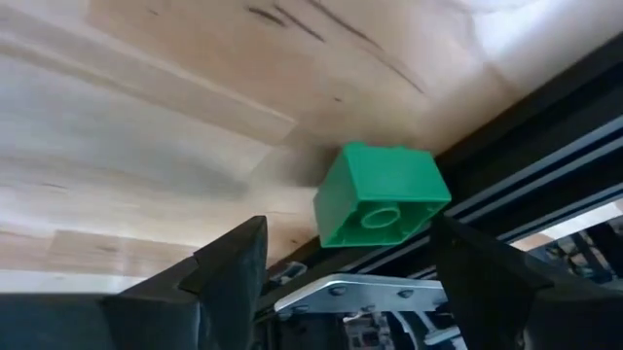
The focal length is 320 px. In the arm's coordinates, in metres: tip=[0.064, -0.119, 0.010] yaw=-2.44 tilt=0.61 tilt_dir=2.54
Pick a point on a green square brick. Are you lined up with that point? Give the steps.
Green square brick: pixel (383, 194)
Spot straight below the gripper: (346, 230)
Offset right in the picture ≈ 0.010 m
Offset up in the picture ≈ 0.021 m
Picture right, in the arm's axes = (cos(yaw), sin(yaw)) = (cos(-2.44), sin(-2.44)) = (-0.764, -0.645)
Picture up, in the arm's axes = (-sin(yaw), cos(yaw)) = (0.645, -0.764)
Move = offset right × picture right + offset up × picture up = 0.010 × (-0.764, -0.645) + 0.021 × (0.645, -0.764) = (0.006, -0.022) m
New position = tip + move = (0.064, -0.119) + (0.006, -0.022) = (0.070, -0.141) m
Length of the move = √(0.006² + (-0.022)²) = 0.023 m
Lined up (within 0.02 m)? 0.023 ≥ 0.02, so no
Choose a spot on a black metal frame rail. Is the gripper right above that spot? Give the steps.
Black metal frame rail: pixel (545, 166)
Spot straight below the gripper: (346, 230)
Offset right in the picture ≈ 0.066 m
Offset up in the picture ≈ 0.019 m
Picture right, in the arm's axes = (cos(yaw), sin(yaw)) = (cos(-2.44), sin(-2.44)) = (-0.764, -0.645)
Picture up, in the arm's axes = (-sin(yaw), cos(yaw)) = (0.645, -0.764)
Move = offset right × picture right + offset up × picture up = 0.066 × (-0.764, -0.645) + 0.019 × (0.645, -0.764) = (-0.038, -0.057) m
New position = tip + move = (0.064, -0.119) + (-0.038, -0.057) = (0.026, -0.176) m
Length of the move = √((-0.038)² + (-0.057)²) = 0.069 m
Lined up (within 0.02 m)? 0.069 ≥ 0.02, so no
